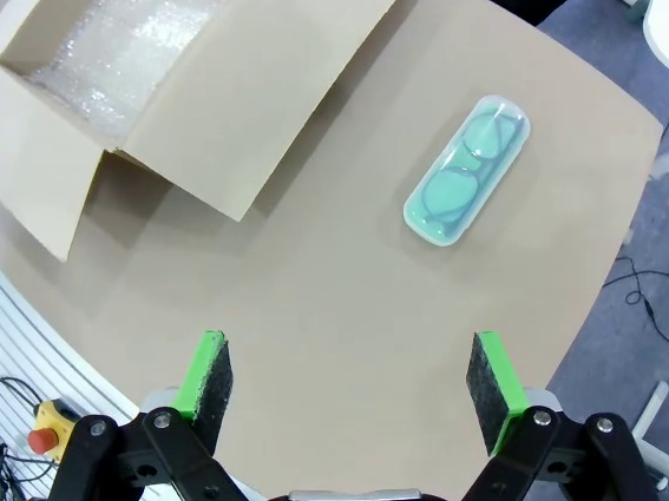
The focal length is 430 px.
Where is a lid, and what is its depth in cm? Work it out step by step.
Position in the image: (469, 167)
Edge pixels: (442, 152), (493, 189)
Span in pixels = sqrt((493 - 442)**2 + (189 - 152)**2) = 63 px
Actual span ~ 6.2 cm
Distance from the camera = focal length * actual span / span in pixels = 430 * 6.2 / 63 = 42.3 cm
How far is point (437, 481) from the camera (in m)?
0.39
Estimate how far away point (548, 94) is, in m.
0.42
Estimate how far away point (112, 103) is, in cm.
42.1
